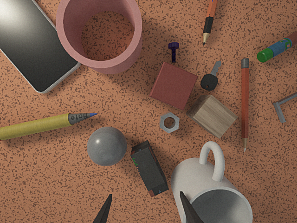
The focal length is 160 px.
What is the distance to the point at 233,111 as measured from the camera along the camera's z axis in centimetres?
22.9

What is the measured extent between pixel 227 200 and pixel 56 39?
309 millimetres

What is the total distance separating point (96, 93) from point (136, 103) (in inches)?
2.30

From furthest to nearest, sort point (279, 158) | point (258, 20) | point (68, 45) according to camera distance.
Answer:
1. point (279, 158)
2. point (258, 20)
3. point (68, 45)

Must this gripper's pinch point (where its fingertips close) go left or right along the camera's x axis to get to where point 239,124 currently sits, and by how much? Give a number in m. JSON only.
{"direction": "right", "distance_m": 0.136}

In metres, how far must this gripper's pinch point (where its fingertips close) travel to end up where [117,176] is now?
0.080

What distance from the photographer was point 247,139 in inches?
8.86

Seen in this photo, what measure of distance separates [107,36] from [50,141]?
169mm

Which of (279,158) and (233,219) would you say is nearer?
(233,219)

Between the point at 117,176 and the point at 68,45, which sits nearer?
the point at 68,45

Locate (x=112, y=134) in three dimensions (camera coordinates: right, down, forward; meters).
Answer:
(-0.043, 0.028, 0.188)

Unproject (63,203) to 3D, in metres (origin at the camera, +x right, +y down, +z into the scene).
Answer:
(-0.129, 0.139, 0.236)

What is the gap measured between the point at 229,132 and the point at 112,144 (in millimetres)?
169

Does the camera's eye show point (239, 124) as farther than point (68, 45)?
Yes

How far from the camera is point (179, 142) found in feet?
0.760

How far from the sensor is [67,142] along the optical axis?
227 millimetres

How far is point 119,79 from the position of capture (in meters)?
0.220

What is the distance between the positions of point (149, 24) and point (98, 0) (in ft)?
0.226

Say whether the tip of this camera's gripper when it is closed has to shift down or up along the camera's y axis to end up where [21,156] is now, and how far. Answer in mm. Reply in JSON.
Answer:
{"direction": "up", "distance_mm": 24}

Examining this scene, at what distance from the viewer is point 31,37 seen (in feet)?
0.668

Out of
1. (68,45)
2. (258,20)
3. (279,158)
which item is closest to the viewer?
(68,45)

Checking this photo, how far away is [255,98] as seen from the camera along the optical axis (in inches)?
8.98

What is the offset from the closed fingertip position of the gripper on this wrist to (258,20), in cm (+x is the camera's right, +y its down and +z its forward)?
(15.5, -21.6, 5.0)

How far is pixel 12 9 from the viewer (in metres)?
0.200

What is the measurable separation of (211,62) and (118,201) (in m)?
0.248

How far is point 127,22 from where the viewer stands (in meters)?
0.213

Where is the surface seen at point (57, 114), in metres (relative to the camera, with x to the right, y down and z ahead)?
(-0.130, 0.004, 0.223)
